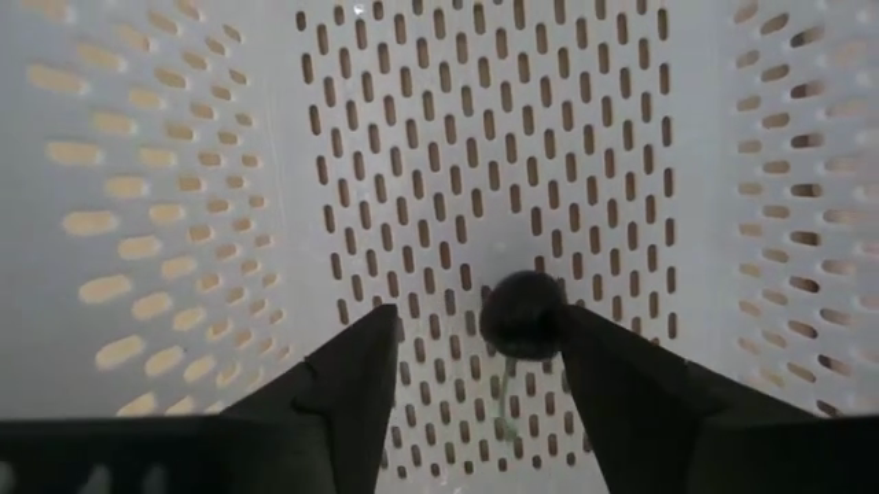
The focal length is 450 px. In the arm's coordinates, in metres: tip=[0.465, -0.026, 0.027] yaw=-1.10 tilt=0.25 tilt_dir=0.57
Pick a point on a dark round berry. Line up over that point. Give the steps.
Dark round berry: pixel (522, 314)
Going straight down, the gripper lands at: (482, 320)
Error right in the picture ≈ 0.010 m
Error up in the picture ≈ 0.003 m
Picture right, in the arm's axes = (cos(yaw), sin(yaw)) = (cos(-1.10), sin(-1.10)) = (0.454, -0.891)
Picture up, in the arm's axes = (-sin(yaw), cos(yaw)) = (0.891, 0.454)
Move = error right × picture right + error up × picture up = 0.010 × (0.454, -0.891) + 0.003 × (0.891, 0.454) = (0.007, -0.008) m
Goal = tip + move = (0.465, -0.026) + (0.007, -0.008) = (0.472, -0.034) m
Length of the move = √(0.007² + (-0.008)²) = 0.011 m
Lined up before the move (within 0.02 m)? 0.011 < 0.02, so yes
